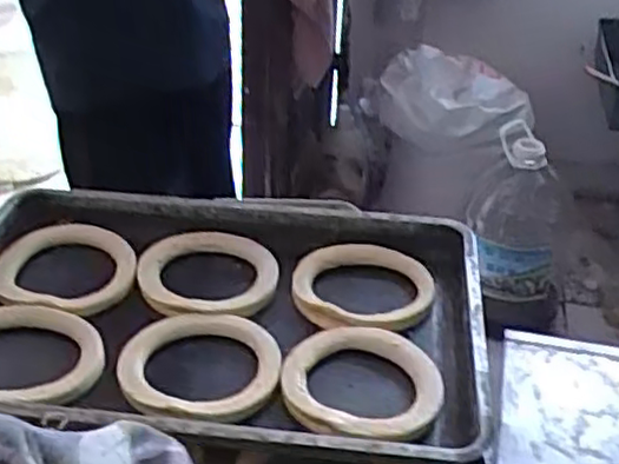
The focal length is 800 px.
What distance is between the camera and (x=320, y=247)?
1.10 meters

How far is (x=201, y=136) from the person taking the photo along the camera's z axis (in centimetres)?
160.0

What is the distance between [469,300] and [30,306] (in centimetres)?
52.5

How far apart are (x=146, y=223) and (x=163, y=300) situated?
211mm

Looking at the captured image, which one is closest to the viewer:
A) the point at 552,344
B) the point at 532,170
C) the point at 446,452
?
the point at 446,452

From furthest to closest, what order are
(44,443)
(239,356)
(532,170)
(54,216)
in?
(532,170) → (54,216) → (239,356) → (44,443)

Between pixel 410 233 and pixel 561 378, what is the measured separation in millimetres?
361

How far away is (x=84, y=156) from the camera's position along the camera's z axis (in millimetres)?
1771

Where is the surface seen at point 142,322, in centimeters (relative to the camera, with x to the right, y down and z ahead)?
(-20.7, 11.2, 100.1)

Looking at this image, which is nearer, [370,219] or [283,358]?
[283,358]

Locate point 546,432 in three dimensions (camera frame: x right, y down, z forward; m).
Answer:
(0.213, 0.181, 0.709)

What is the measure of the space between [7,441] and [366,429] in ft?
1.57

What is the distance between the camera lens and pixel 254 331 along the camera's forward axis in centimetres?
93.0

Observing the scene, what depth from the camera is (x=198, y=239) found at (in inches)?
45.10

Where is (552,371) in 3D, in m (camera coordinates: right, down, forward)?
(0.242, 0.139, 0.787)

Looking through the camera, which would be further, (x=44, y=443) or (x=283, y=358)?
(x=283, y=358)

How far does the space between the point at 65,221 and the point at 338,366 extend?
0.50m

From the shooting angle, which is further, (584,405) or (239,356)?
(239,356)

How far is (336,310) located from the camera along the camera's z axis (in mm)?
962

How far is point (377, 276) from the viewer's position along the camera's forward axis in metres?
1.07

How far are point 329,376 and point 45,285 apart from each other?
1.294 ft

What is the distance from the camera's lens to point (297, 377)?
34.05 inches

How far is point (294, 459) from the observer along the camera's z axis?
30.71 inches
